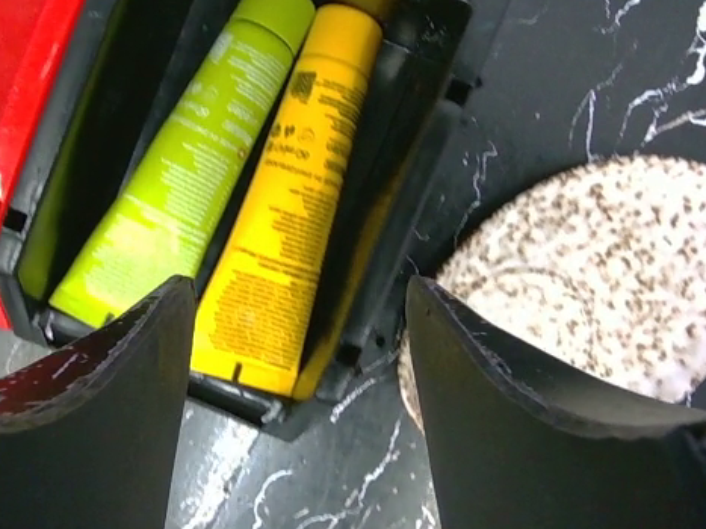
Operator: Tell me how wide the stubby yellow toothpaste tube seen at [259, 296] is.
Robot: about 34 millimeters
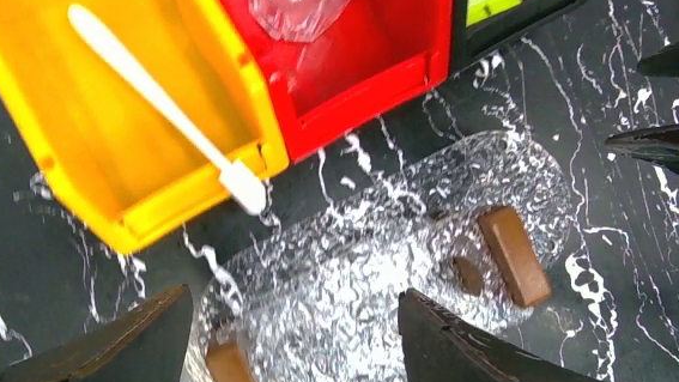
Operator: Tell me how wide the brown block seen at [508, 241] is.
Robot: about 20 millimeters
